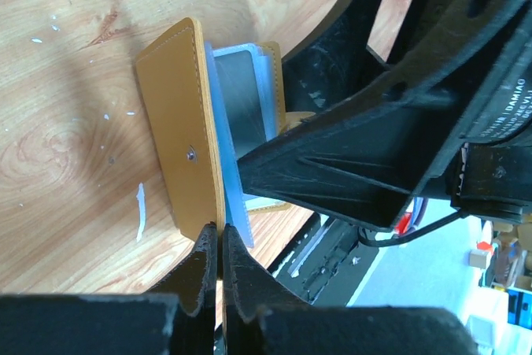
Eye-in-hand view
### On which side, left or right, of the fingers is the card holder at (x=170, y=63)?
left

